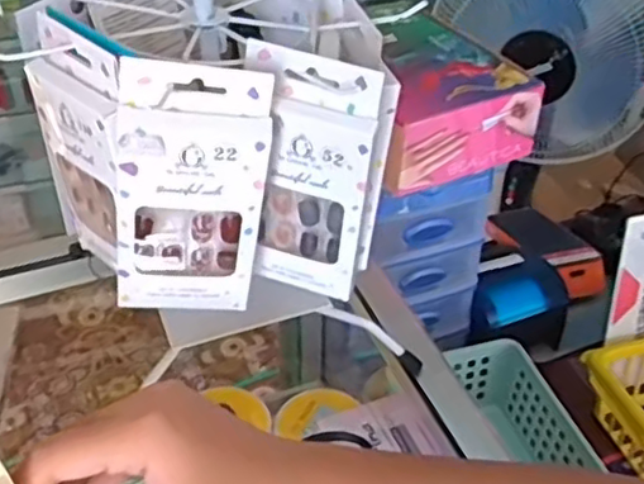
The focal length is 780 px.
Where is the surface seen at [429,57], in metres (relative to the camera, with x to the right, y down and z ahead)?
(0.093, -0.159, 0.673)

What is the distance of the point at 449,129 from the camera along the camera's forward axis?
0.604 metres

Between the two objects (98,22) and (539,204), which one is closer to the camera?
(98,22)

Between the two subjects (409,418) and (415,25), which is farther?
(415,25)

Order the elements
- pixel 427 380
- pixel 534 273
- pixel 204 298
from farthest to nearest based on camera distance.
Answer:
pixel 534 273 > pixel 427 380 > pixel 204 298

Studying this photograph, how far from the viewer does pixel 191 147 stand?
0.354 metres

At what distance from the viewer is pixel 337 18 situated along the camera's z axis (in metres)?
0.448

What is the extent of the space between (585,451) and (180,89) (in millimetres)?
493

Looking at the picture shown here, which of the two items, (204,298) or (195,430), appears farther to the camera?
(204,298)

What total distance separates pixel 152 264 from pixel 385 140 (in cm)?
13.9

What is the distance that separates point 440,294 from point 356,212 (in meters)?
0.380

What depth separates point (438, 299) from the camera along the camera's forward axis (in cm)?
76.1

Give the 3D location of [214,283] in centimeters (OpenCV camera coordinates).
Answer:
(-5.7, 2.2, 41.6)

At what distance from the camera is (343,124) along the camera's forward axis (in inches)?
14.44

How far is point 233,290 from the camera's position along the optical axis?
16.50 inches

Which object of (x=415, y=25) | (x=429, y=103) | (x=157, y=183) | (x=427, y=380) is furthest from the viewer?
(x=415, y=25)

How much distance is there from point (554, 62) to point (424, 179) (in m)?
0.788

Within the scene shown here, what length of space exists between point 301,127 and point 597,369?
1.602ft

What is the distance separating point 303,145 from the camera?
14.86 inches

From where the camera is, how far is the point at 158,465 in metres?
0.323

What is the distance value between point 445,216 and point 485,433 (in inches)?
10.58

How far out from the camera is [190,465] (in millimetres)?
326

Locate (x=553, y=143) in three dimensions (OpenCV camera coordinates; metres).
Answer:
(0.704, -0.298, 2.373)
